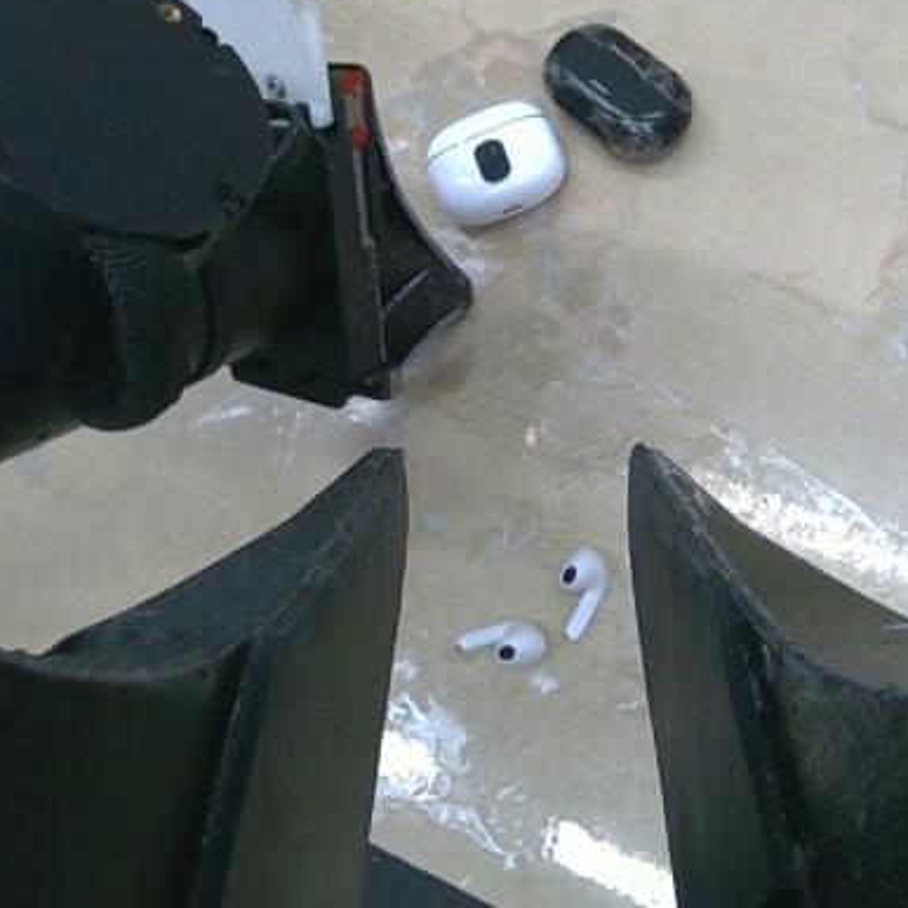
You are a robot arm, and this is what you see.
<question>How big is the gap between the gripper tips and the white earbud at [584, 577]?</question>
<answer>17.7 centimetres</answer>
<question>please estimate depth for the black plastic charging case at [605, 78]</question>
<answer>36.0 centimetres</answer>
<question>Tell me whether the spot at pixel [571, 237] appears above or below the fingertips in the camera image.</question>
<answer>above</answer>
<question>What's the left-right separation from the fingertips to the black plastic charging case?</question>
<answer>right by 3.4 centimetres</answer>
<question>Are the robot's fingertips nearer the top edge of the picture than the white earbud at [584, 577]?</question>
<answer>yes</answer>
